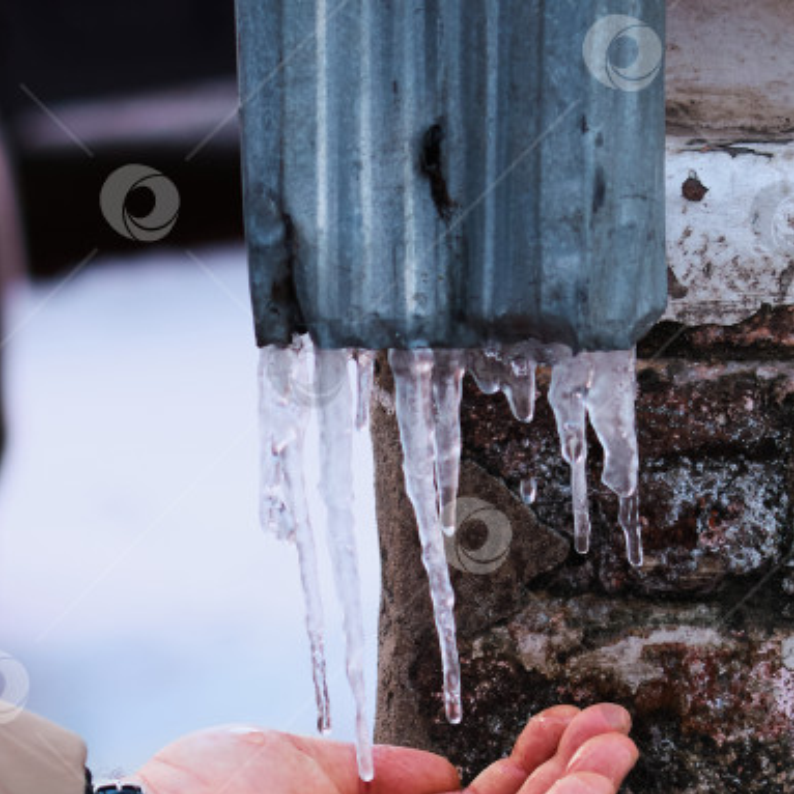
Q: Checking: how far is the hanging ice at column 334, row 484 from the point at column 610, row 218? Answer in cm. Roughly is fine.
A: 12 cm
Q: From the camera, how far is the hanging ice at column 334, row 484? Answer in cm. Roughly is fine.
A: 77 cm
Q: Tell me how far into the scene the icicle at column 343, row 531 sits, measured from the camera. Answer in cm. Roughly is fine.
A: 77 cm
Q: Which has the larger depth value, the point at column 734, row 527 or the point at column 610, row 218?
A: The point at column 734, row 527
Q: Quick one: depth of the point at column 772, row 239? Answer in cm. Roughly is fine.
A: 82 cm
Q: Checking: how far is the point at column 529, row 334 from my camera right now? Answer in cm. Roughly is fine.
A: 73 cm
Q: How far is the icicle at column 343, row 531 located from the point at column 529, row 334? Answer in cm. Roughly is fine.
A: 9 cm
